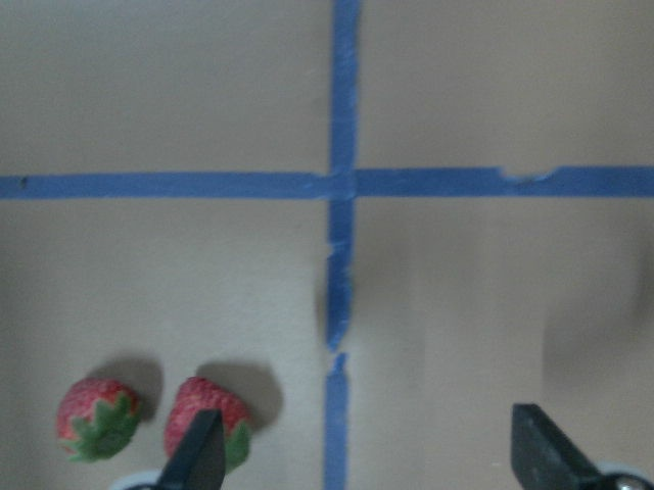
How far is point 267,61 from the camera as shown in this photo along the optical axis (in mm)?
169

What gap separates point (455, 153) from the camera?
16.0cm

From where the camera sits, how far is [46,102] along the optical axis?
0.627 feet

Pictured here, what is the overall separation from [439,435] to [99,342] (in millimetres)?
146

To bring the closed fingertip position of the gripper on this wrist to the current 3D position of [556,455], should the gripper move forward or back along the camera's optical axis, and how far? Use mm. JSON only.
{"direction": "back", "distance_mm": 44}

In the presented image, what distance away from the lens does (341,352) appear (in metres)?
0.18

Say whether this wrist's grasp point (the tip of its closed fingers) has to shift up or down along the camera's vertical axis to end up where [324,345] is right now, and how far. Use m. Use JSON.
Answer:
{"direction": "up", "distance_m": 0.020}

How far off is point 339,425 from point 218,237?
0.09 metres

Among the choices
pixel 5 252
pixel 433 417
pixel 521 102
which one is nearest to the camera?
pixel 521 102

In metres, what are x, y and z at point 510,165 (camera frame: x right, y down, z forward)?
(0.060, -0.027, 0.157)

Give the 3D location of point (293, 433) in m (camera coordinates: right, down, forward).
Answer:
(-0.014, 0.075, 0.191)

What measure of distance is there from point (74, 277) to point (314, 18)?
14.4cm

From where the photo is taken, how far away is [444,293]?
0.17 m

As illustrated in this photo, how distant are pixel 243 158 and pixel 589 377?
14.5cm

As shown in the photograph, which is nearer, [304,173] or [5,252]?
[304,173]

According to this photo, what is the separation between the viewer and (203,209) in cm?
18.3

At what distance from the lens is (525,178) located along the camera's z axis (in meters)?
0.16

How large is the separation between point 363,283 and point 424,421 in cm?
5.7

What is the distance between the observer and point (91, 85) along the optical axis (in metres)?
0.18

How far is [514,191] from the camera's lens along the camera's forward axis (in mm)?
158

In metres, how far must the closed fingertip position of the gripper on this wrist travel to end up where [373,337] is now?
0.03

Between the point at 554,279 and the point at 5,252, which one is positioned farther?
the point at 5,252

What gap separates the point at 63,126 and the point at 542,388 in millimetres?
209

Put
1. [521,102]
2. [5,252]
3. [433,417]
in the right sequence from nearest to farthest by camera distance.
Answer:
[521,102], [433,417], [5,252]

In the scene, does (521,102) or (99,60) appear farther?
(99,60)

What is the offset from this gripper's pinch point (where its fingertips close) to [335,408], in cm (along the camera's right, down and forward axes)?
(-0.9, 0.6, 2.4)

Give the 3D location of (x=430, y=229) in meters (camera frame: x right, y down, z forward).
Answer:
(0.036, -0.006, 0.166)
